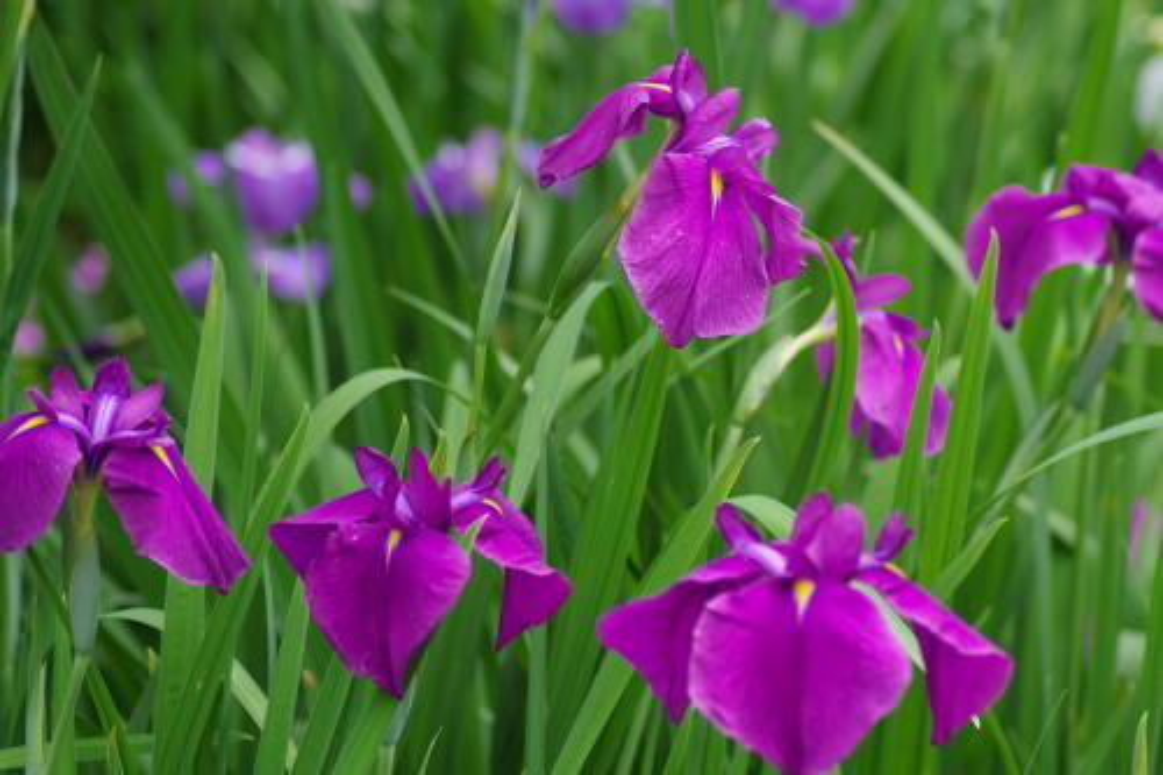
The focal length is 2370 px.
Euclidean distance the clump of iris flowers at <803, 638> to the flower stem at <82, 564>:
244 millimetres
object length the clump of iris flowers at <803, 638>:
119 millimetres
the drooping petal at <796, 671> width across:
62 millimetres
